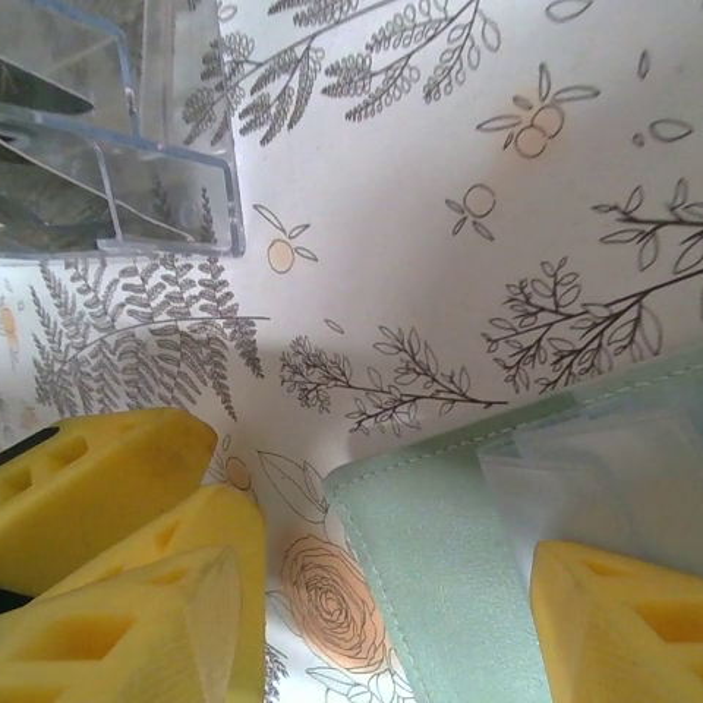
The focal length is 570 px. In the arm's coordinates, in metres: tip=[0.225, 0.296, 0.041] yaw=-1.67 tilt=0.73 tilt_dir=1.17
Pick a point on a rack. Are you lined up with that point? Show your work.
Rack: at (82, 147)
Where the gripper would land if lowered straight down: (466, 509)
Error right in the picture ≈ -0.069 m
Error up in the picture ≈ 0.070 m
Picture right, in the arm's axes = (cos(yaw), sin(yaw)) = (cos(-1.67), sin(-1.67)) = (-0.099, -0.995)
Picture up, in the arm's axes = (-sin(yaw), cos(yaw)) = (0.995, -0.099)
Move = error right × picture right + error up × picture up = -0.069 × (-0.099, -0.995) + 0.070 × (0.995, -0.099) = (0.076, 0.062) m
Target = tip + move = (0.225, 0.296) + (0.076, 0.062) = (0.301, 0.358) m
Length of the move = √(0.076² + 0.062²) = 0.098 m
Lined up (within 0.02 m)? 0.098 ≥ 0.02, so no
